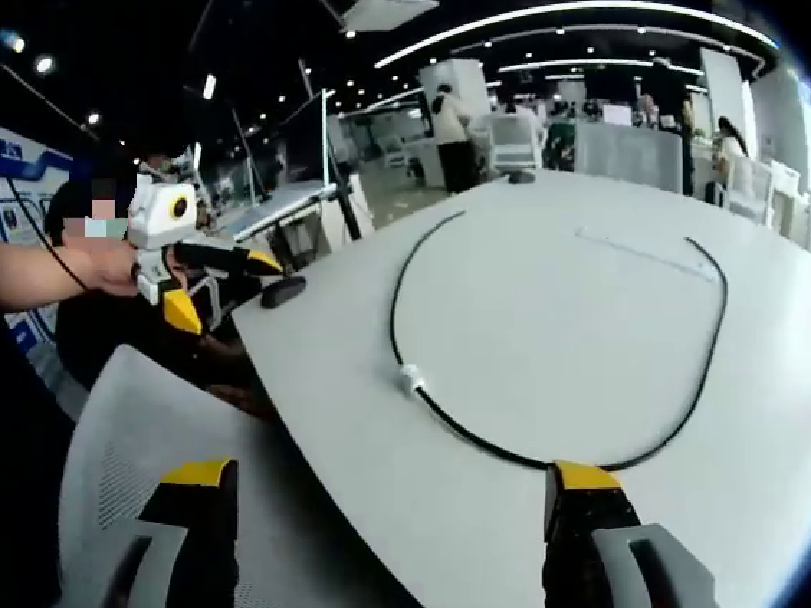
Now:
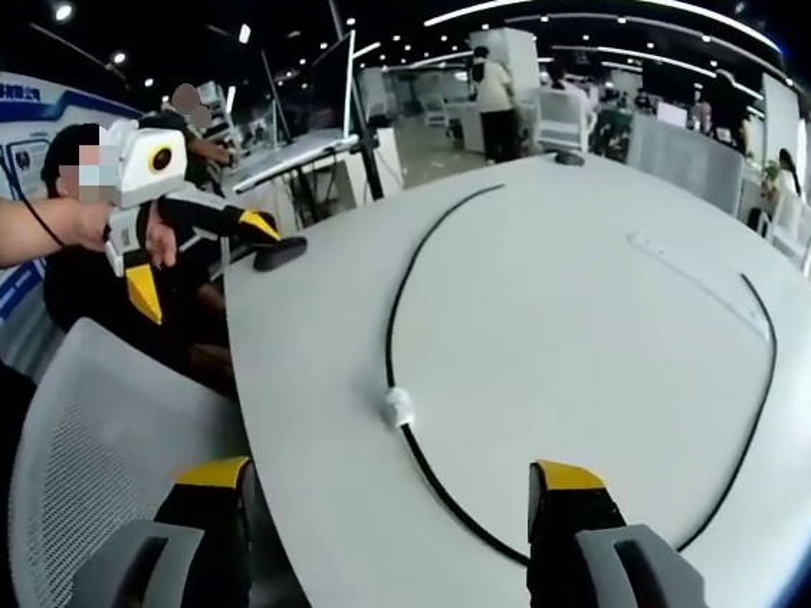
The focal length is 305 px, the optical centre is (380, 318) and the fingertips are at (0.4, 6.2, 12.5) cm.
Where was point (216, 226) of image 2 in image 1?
[227, 264]
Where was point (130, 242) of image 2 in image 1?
[161, 274]
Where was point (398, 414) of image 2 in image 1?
[412, 381]
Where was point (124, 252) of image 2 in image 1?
[158, 281]
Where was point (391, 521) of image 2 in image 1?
[422, 462]
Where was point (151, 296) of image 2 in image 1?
[190, 312]
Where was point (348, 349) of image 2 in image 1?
[360, 350]
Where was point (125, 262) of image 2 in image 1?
[161, 289]
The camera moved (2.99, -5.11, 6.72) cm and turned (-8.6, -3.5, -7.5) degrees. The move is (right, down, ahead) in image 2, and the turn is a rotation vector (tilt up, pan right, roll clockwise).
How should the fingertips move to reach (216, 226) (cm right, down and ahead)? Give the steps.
Match in image 1: (227, 264)
Lens distortion: too large to triangulate
Depth by eye ≈ 25.5 cm
Right of the camera ≈ -15.9 cm
Down from the camera ≈ -8.9 cm
From the fingertips = (right, down, depth) − fingertips = (-15.9, -8.9, 25.5) − (0.4, 6.2, 12.5) = (-16.3, -15.1, 13.0) cm
Would the fingertips close on that exact spot? no
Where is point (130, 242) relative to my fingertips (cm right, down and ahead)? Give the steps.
Match in image 1: (161, 274)
Lens distortion: too large to triangulate
Depth by eye ≈ 17.3 cm
Right of the camera ≈ -19.6 cm
Down from the camera ≈ -6.0 cm
From the fingertips = (right, down, depth) − fingertips = (-19.6, -6.0, 17.3) − (0.4, 6.2, 12.5) = (-20.0, -12.2, 4.8) cm
Would the fingertips close on that exact spot? no
